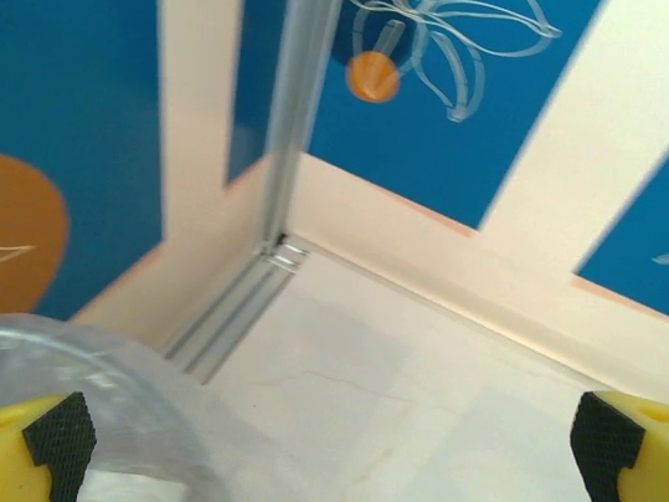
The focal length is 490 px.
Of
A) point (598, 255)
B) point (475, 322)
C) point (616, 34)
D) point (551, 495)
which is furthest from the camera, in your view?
point (475, 322)

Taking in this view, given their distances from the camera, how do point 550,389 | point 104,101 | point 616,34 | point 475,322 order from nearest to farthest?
1. point 104,101
2. point 616,34
3. point 550,389
4. point 475,322

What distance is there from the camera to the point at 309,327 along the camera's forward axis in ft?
2.006

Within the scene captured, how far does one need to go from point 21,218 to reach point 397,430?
0.416 m

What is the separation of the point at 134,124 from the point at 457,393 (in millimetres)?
458

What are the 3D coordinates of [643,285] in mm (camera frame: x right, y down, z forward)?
(357, 39, 570)

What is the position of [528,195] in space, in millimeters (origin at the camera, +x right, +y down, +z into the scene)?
(223, -64, 566)

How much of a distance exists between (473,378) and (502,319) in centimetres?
11.0

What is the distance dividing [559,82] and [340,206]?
1.025ft

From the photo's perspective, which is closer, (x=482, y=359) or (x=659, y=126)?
(x=659, y=126)

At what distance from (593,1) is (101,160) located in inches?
17.46

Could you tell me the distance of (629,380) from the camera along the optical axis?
2.140ft

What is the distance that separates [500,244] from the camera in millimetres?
616

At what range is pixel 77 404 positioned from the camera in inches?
3.55

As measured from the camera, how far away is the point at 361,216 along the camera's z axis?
2.229 feet

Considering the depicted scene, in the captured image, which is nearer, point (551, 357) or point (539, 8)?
point (539, 8)

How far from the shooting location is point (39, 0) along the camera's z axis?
0.247 m

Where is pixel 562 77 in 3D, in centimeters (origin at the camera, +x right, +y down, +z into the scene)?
(22.6, -17.2, 48.1)

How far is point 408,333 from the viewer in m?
0.640

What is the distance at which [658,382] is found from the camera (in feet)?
2.087

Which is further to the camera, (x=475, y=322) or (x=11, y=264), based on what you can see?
(x=475, y=322)

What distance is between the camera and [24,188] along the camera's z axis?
0.292 meters

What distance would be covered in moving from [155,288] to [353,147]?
29.6 centimetres
